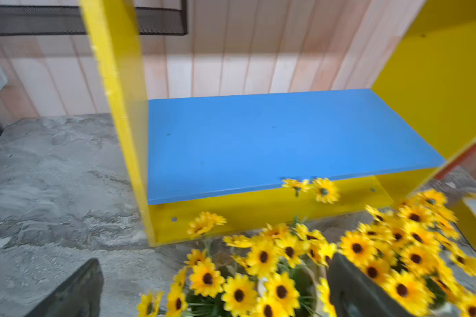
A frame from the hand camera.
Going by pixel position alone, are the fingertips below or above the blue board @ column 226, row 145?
Below

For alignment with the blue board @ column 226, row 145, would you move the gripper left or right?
Right

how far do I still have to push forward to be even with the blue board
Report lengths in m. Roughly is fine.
~0.25 meters

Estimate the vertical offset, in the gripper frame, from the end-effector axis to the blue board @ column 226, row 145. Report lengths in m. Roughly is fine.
0.09 meters down

